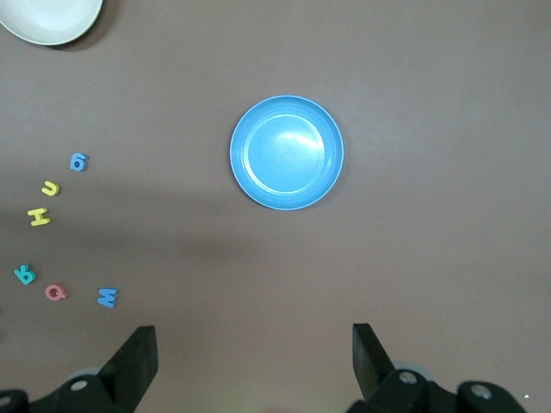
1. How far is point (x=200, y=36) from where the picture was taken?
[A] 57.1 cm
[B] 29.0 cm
[A]
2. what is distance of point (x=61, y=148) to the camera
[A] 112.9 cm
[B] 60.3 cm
[B]
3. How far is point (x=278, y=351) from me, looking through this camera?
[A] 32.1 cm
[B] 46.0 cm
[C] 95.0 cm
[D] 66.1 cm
[D]
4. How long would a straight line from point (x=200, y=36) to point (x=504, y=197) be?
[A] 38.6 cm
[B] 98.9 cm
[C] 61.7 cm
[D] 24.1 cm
[C]
